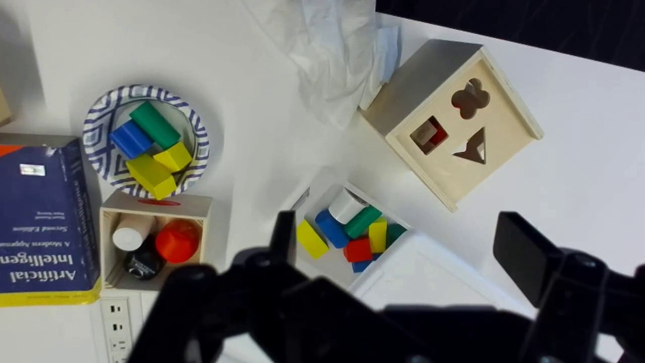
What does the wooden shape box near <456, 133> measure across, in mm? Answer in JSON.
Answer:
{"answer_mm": 145}
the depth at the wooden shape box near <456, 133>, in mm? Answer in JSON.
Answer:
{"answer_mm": 436}
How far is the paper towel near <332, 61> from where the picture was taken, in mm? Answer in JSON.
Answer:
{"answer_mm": 492}
